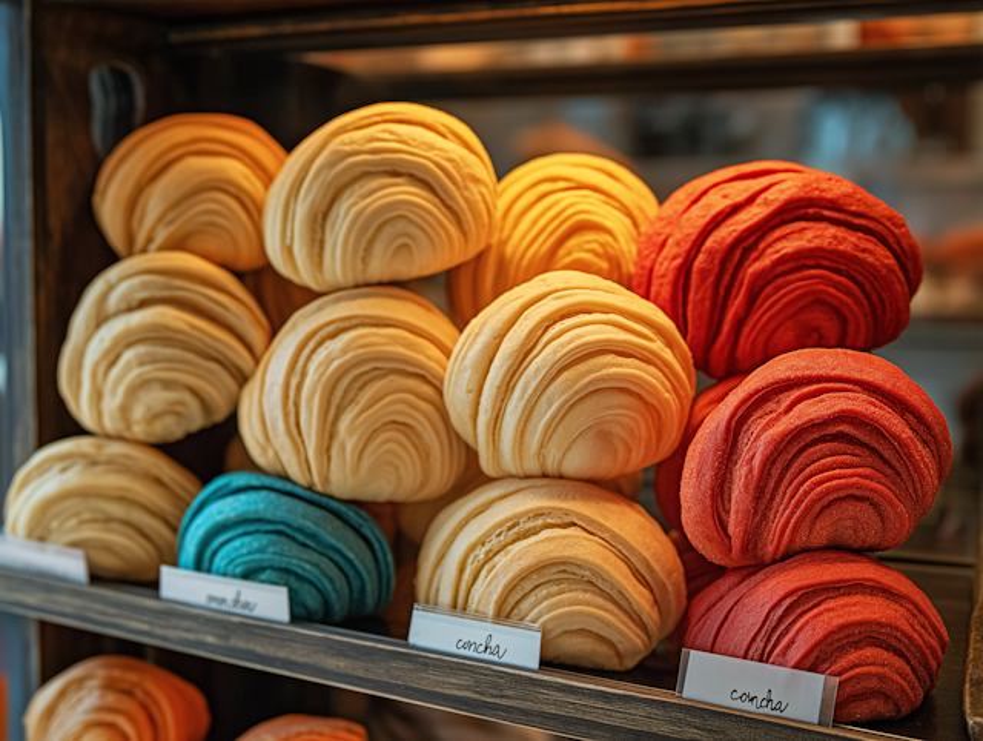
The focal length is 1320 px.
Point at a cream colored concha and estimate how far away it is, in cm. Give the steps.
Location: (558, 568)
Opposite edges: (429, 531), (684, 604)
Span in pixels = √((684 - 429)² + (604 - 531)²) = 265 px
Real span ≈ 10.9 cm
Distance from the camera = focal length × real span / span in pixels = 1320 × 10.9 / 265 = 54.3 cm
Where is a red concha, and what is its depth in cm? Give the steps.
Location: (777, 266)
Opposite edges: (639, 263), (919, 266)
Span in pixels = √((919 - 639)² + (266 - 263)²) = 280 px
Real span ≈ 11.7 cm
Distance from the camera = focal length × real span / span in pixels = 1320 × 11.7 / 280 = 55.2 cm
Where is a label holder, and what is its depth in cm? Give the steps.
Location: (762, 671)
Opposite edges: (679, 667), (834, 698)
Span in pixels = √((834 - 679)² + (698 - 667)²) = 158 px
Real span ≈ 5.9 cm
Distance from the camera = focal length × real span / span in pixels = 1320 × 5.9 / 158 = 49.3 cm
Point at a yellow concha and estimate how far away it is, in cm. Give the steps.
Location: (380, 199)
Opposite edges: (266, 235), (490, 162)
Span in pixels = √((490 - 266)² + (235 - 162)²) = 236 px
Real span ≈ 10.5 cm
Distance from the camera = focal length × real span / span in pixels = 1320 × 10.5 / 236 = 58.7 cm
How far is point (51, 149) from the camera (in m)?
0.681
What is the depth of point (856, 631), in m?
0.498
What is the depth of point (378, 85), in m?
0.783
